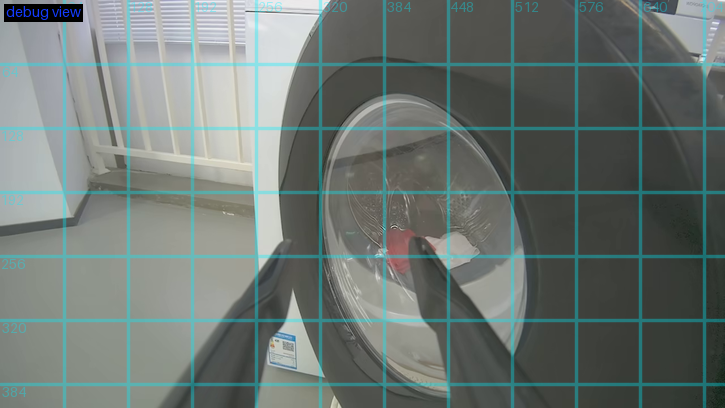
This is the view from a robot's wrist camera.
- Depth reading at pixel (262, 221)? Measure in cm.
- 48 cm.
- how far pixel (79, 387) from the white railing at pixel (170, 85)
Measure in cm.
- 137 cm.
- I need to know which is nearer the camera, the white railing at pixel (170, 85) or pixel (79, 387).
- Pixel (79, 387).
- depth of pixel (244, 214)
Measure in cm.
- 147 cm.
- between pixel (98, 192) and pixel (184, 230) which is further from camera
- Pixel (98, 192).
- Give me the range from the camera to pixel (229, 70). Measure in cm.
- 130 cm.
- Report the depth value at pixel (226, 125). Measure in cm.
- 143 cm.
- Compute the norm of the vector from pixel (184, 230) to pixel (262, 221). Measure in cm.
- 104 cm.
